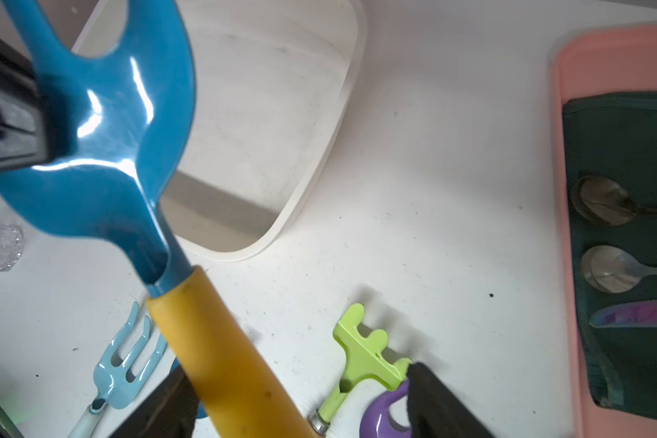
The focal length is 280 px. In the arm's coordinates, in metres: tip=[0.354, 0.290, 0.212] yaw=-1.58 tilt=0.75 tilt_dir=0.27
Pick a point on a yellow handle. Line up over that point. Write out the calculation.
Yellow handle: pixel (264, 431)
Where the gripper would land: (299, 376)
Offset right in the image ≈ -0.005 m
Offset up in the image ≈ -0.009 m
Image right, in the arm's axes = (cos(yaw), sin(yaw)) = (cos(-1.58), sin(-1.58)) = (-0.009, -1.000)
Image up, in the arm's axes = (-sin(yaw), cos(yaw)) = (1.000, -0.009)
Move = offset right * image right + offset up * image up = -0.005 * (-0.009, -1.000) + (-0.009) * (1.000, -0.009) = (-0.009, 0.005) m
Target = tip + move = (0.354, 0.290) + (-0.009, 0.005) = (0.345, 0.295) m
Length of the move = sqrt((-0.009)^2 + 0.005^2) = 0.010 m
Already lined up (within 0.02 m)? 0.010 < 0.02, so yes
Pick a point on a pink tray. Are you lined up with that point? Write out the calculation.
Pink tray: pixel (587, 63)
Where the gripper would land: (299, 376)
Offset right in the image ≈ 0.233 m
Offset up in the image ≈ 0.226 m
Image right, in the arm's axes = (cos(yaw), sin(yaw)) = (cos(-1.58), sin(-1.58)) = (-0.009, -1.000)
Image up, in the arm's axes = (-sin(yaw), cos(yaw)) = (1.000, -0.009)
Move = offset right * image right + offset up * image up = 0.233 * (-0.009, -1.000) + 0.226 * (1.000, -0.009) = (0.224, -0.235) m
Target = tip + move = (0.354, 0.290) + (0.224, -0.235) = (0.578, 0.055) m
Length of the move = sqrt(0.224^2 + (-0.235)^2) = 0.325 m
Lined up (within 0.02 m)? 0.325 >= 0.02, so no
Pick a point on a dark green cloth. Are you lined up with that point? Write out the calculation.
Dark green cloth: pixel (631, 136)
Where the gripper would land: (299, 376)
Offset right in the image ≈ 0.249 m
Offset up in the image ≈ 0.150 m
Image right, in the arm's axes = (cos(yaw), sin(yaw)) = (cos(-1.58), sin(-1.58)) = (-0.009, -1.000)
Image up, in the arm's axes = (-sin(yaw), cos(yaw)) = (1.000, -0.009)
Move = offset right * image right + offset up * image up = 0.249 * (-0.009, -1.000) + 0.150 * (1.000, -0.009) = (0.148, -0.250) m
Target = tip + move = (0.354, 0.290) + (0.148, -0.250) = (0.502, 0.040) m
Length of the move = sqrt(0.148^2 + (-0.250)^2) = 0.291 m
Lined up (within 0.02 m)? 0.291 >= 0.02, so no
